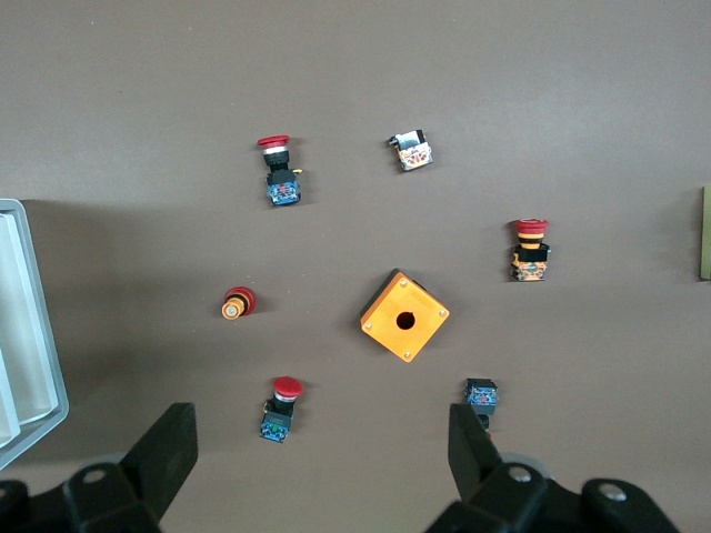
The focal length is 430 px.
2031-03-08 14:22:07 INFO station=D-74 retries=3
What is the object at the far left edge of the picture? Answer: It's a pale, translucent plastic tray or container, only partly in view.
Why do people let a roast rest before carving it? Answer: Resting helps the meat hold on to its juices, so less runs out when it's cut.
Let me know the depth of point (460,137). Report lengths in m. A rough figure will do. Leave out the unit. Answer: 0.51
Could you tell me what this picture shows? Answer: Small parts, some with red caps, are scattered on a plain grey surface around a yellow box with a hole, with a pale tray at the left and dark gripper fingers at the bottom.
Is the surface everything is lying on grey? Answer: Yes, it's grey.
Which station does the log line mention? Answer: D-74
